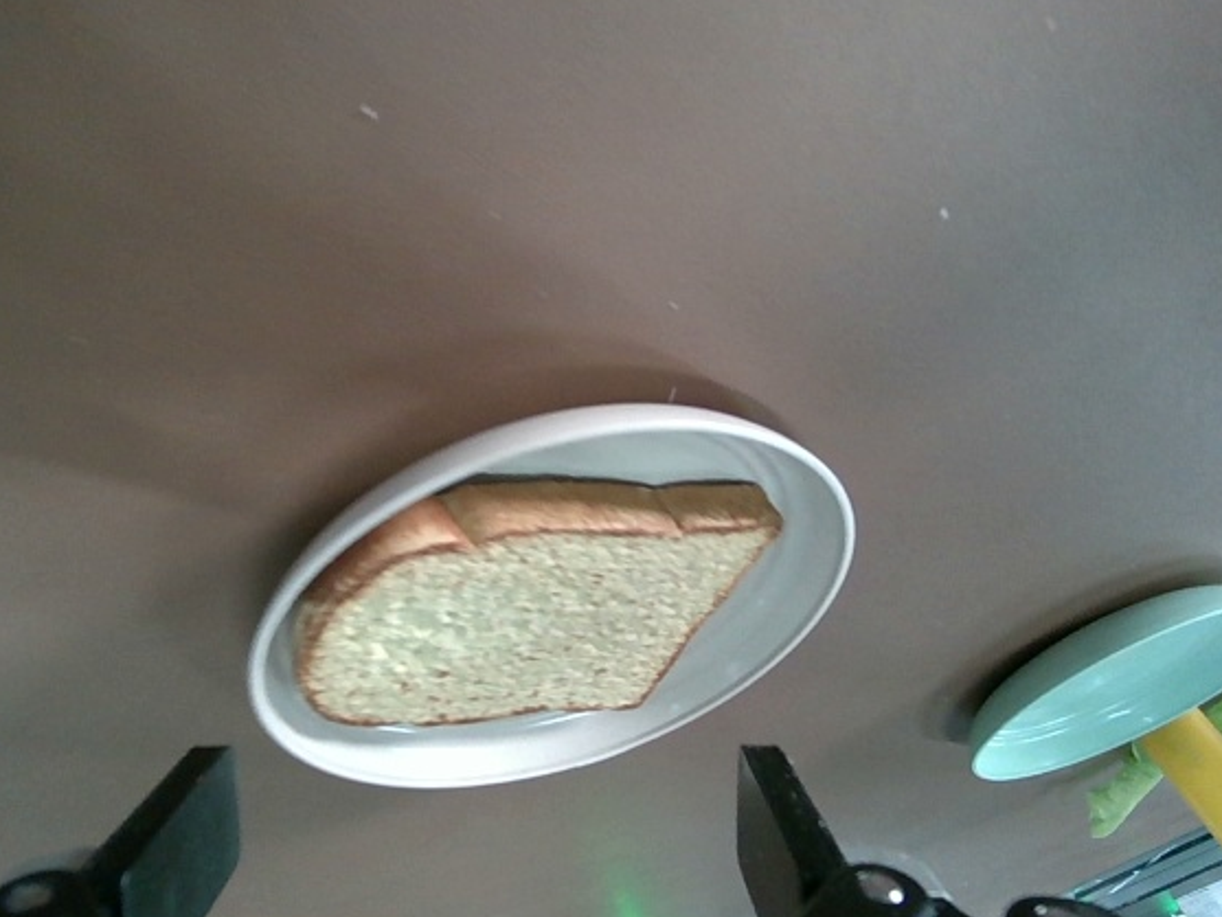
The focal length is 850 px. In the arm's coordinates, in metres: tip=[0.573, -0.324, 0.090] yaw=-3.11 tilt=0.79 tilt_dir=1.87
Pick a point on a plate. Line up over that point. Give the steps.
Plate: pixel (628, 442)
Going straight down, the gripper lands at: (419, 466)
Gap right in the image ≈ 0.059 m
Gap up in the image ≈ -0.019 m (as if seen from straight overhead; perspective puts the point's pixel above the landing spot)
Image right, in the arm's axes = (cos(yaw), sin(yaw)) = (cos(-3.11), sin(-3.11)) = (-1.000, -0.032)
Image up, in the arm's axes = (-sin(yaw), cos(yaw)) = (0.032, -1.000)
Move = gap right × image right + gap up × image up = 0.059 × (-1.000, -0.032) + (-0.019) × (0.032, -1.000) = (-0.060, 0.017) m
Goal = tip + move = (0.573, -0.324) + (-0.060, 0.017) = (0.513, -0.307) m
Length of the move = √((-0.060)² + 0.017²) = 0.062 m
Already lined up (within 0.02 m)? 0.062 ≥ 0.02, so no
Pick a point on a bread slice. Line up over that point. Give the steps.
Bread slice: pixel (505, 597)
Going straight down, the gripper lands at: (419, 466)
Gap right in the image ≈ 0.017 m
Gap up in the image ≈ -0.058 m
Image right, in the arm's axes = (cos(yaw), sin(yaw)) = (cos(-3.11), sin(-3.11)) = (-1.000, -0.032)
Image up, in the arm's axes = (-sin(yaw), cos(yaw)) = (0.032, -1.000)
Move = gap right × image right + gap up × image up = 0.017 × (-1.000, -0.032) + (-0.058) × (0.032, -1.000) = (-0.019, 0.057) m
Goal = tip + move = (0.573, -0.324) + (-0.019, 0.057) = (0.554, -0.267) m
Length of the move = √((-0.019)² + 0.057²) = 0.060 m
Already lined up (within 0.02 m)? 0.060 ≥ 0.02, so no
